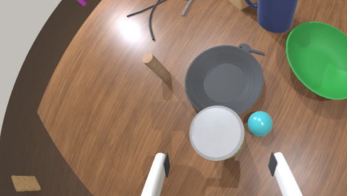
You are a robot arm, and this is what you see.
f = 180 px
* **depth excess of the key located at (248, 48) over the spot at pixel (244, 167) (cm):** 6
* **distance from camera to the ball located at (259, 124) (cm):** 25
* **depth at the plate located at (224, 79) (cm):** 33
* **true distance the key located at (248, 48) to the spot at pixel (189, 191) (cm):** 31
* **camera depth of the bowl located at (325, 60) (cm):** 26
* **camera-nearest of the can located at (217, 133) and the mug located at (273, 4):** can
* **farther object (the spot at pixel (339, 77) | the spot at pixel (59, 56)):** spot at pixel (59, 56)
* **the spot at pixel (60, 164) vs the spot at pixel (192, 127) depth delta (cm):** 133
